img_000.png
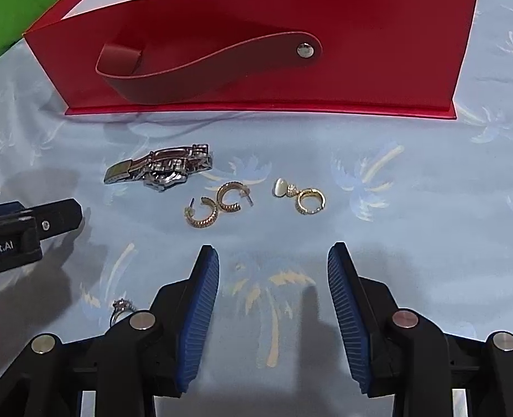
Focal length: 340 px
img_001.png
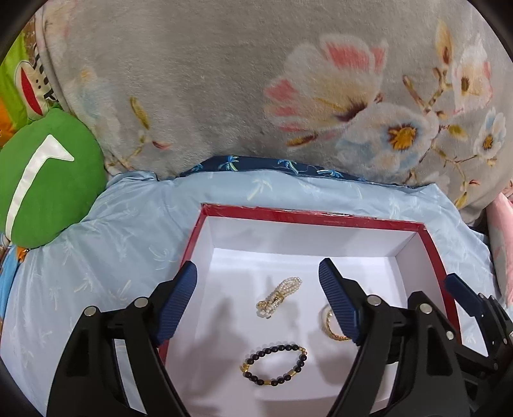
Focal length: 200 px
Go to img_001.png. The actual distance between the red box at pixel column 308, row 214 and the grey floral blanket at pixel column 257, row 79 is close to 19.8 centimeters.
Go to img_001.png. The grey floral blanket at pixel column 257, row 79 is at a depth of 23.7 centimeters.
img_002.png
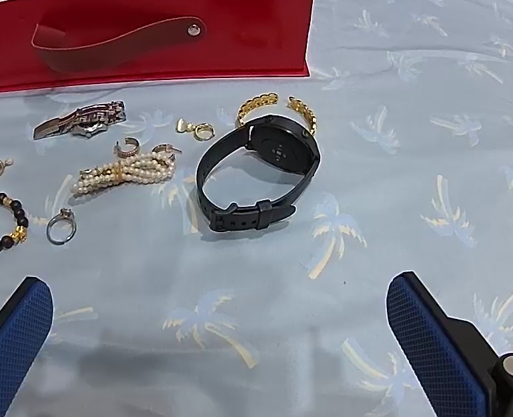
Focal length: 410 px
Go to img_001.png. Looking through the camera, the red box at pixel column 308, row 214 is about 22.8 centimeters away.
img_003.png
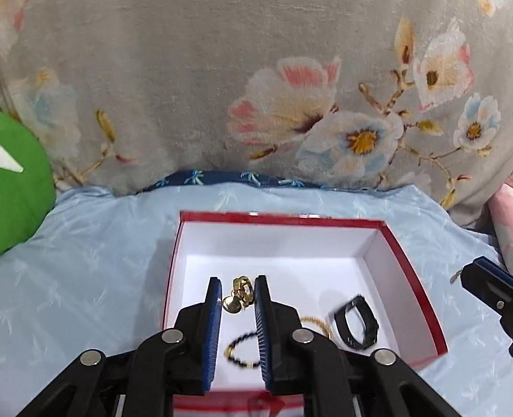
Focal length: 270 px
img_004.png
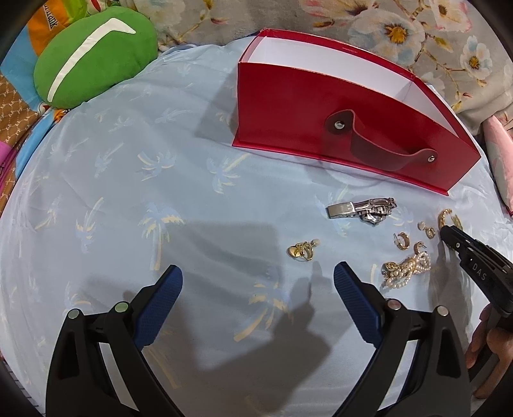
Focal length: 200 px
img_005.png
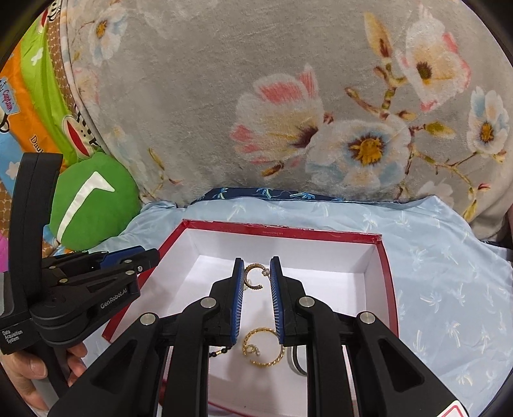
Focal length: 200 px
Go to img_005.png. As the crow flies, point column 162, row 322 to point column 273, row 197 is 36.7 centimeters.
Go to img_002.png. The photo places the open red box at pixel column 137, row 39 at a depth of 29.2 centimeters.
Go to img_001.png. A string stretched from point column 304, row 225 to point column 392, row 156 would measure 26.2 centimeters.
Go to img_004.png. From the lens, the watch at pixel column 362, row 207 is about 16.2 centimeters away.
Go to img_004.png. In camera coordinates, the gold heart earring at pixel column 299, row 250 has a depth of 14.6 centimeters.
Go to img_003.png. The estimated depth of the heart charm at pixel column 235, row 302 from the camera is 12.7 centimeters.
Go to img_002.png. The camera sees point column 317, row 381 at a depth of 20.0 centimeters.
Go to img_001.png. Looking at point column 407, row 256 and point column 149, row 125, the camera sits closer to point column 407, row 256.
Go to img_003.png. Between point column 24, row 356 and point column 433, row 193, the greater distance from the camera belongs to point column 433, row 193.
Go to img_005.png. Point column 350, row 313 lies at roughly 24.8 centimeters from the camera.
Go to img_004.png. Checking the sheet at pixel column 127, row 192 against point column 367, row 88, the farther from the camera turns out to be the sheet at pixel column 127, row 192.
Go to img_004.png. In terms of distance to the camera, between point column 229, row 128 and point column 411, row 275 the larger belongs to point column 229, row 128.
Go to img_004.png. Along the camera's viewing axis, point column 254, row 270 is 13.7 centimeters out.
